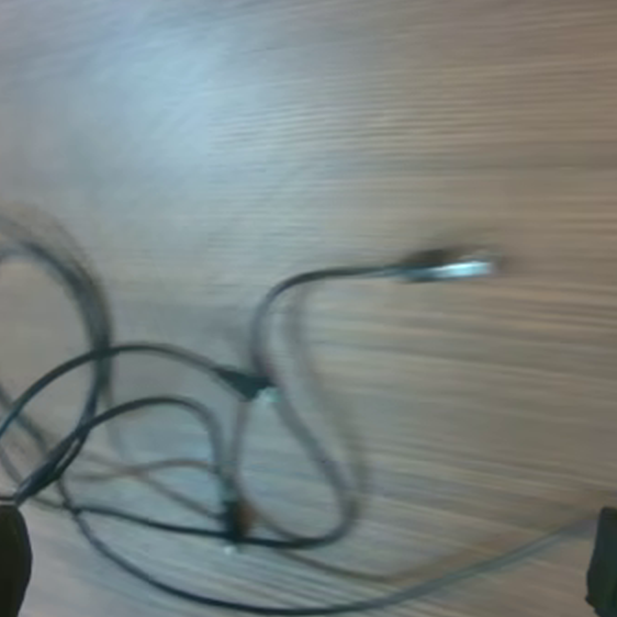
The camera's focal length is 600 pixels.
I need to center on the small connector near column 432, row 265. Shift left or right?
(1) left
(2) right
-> (2)
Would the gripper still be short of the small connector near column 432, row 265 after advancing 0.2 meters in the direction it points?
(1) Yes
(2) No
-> (2)
